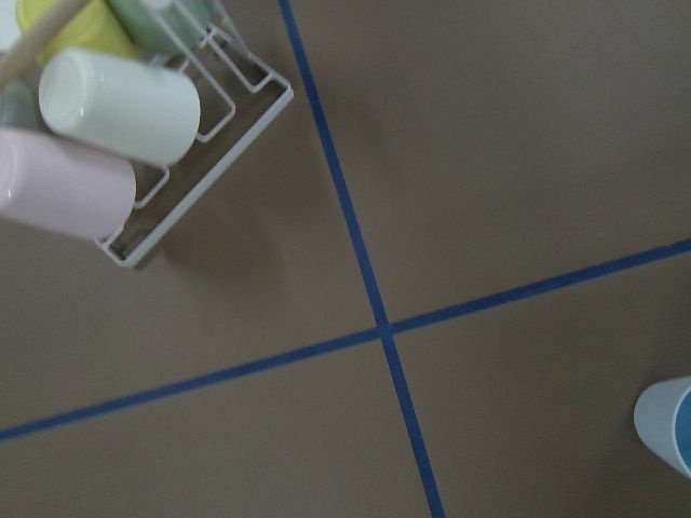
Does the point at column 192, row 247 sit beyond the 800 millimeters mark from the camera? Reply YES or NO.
NO.

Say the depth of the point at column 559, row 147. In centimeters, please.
42.1 centimeters.

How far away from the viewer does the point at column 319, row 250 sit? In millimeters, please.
434 millimeters.

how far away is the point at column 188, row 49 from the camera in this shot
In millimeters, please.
396 millimeters.

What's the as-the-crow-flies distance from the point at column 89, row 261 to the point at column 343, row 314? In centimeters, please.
24.4 centimeters.

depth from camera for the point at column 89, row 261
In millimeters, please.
464 millimeters.

